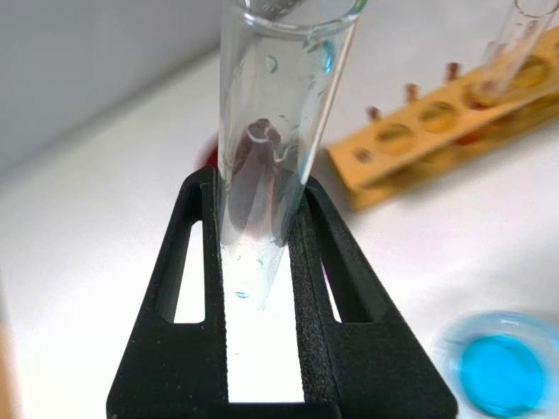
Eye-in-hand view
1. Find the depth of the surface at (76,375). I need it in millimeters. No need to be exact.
Its depth is about 437 millimetres.
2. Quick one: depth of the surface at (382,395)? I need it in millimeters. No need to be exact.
I'd say 71 millimetres.
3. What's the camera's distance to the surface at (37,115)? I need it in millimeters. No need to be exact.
Around 448 millimetres.
